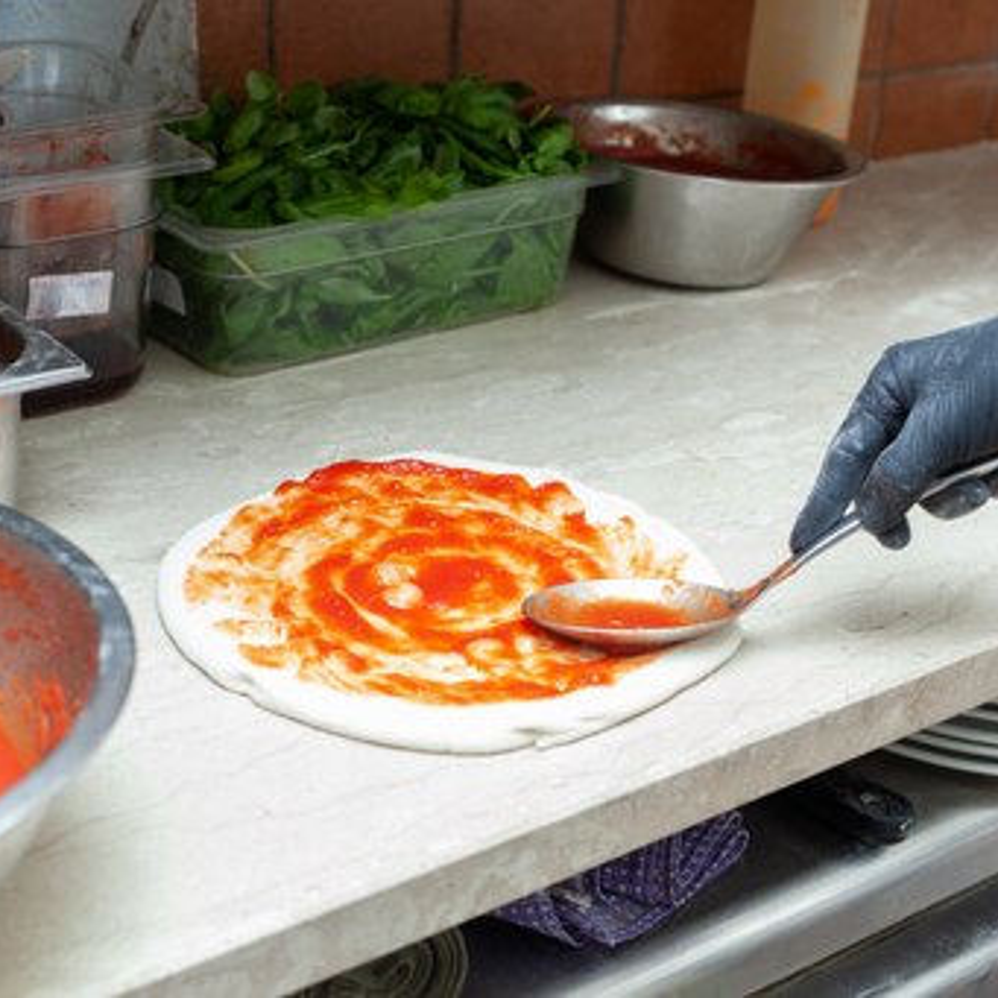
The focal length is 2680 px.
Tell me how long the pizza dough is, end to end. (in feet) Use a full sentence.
The longest measurement of the pizza dough is around 0.9 feet.
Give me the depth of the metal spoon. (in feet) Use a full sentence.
Seen from the camera, the metal spoon lies at a depth of 4.3 feet.
